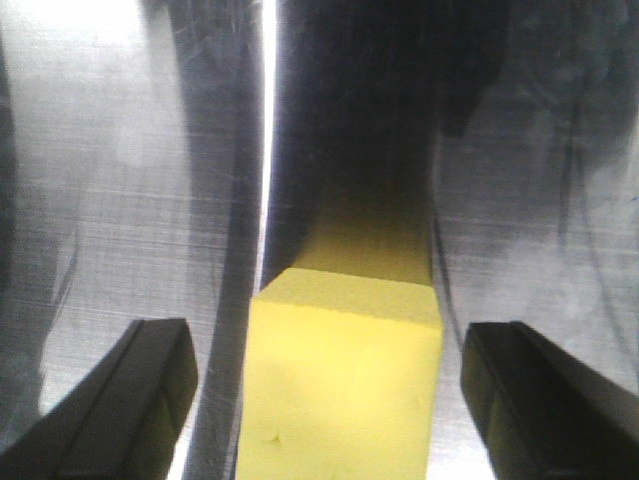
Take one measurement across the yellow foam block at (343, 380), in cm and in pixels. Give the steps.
True size ~ 5.7 cm
Endpoints: (245, 371), (434, 390)
Size in the image = sqrt((434 - 245)**2 + (390 - 371)**2) = 190 px
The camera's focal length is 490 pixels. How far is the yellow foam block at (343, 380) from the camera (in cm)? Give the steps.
Distance from the camera = focal length * true size / size in the image = 490 * 5.7 / 190 = 14.7 cm
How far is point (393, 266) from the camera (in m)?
0.205
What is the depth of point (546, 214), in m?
0.192
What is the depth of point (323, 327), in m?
0.148
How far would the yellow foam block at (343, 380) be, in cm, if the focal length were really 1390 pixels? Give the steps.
Distance from the camera = focal length * true size / size in the image = 1390 * 5.7 / 190 = 41.7 cm
